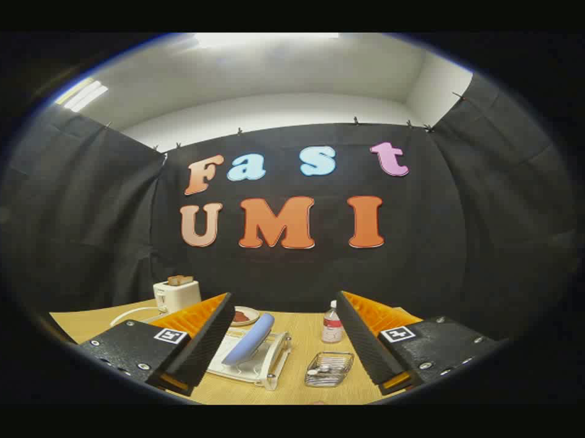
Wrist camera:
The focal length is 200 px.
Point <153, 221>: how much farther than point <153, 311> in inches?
17.7 inches
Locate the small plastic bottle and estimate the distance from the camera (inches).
<331, 324>, 18.0 inches
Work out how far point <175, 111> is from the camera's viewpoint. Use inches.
57.3 inches
